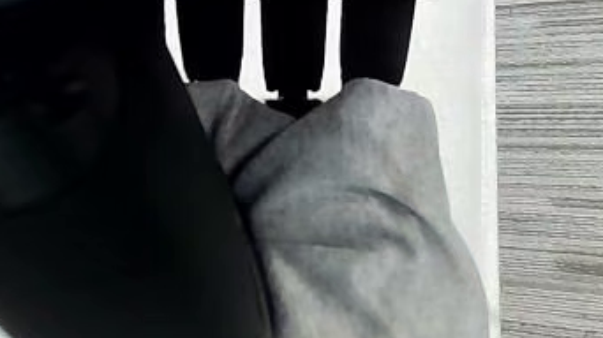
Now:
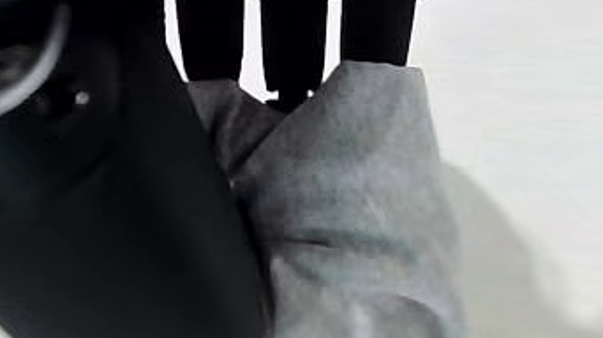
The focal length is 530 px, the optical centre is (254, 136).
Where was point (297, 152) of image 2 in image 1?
moved
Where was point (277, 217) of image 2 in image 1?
moved
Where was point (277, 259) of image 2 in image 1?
moved
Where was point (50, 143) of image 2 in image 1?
on the gripper
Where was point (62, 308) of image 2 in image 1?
on the gripper
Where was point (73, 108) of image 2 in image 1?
on the gripper
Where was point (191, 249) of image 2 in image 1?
on the gripper
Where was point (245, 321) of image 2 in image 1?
on the gripper
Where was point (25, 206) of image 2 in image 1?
on the gripper
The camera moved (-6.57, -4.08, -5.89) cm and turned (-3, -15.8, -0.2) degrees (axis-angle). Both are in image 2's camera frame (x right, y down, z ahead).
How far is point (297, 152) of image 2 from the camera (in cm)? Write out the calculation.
In image 1: it moved, so can't triangulate
Depth by eye ≈ 9.8 cm
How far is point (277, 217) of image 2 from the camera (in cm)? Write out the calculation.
In image 1: it moved, so can't triangulate
Depth by eye ≈ 9.6 cm
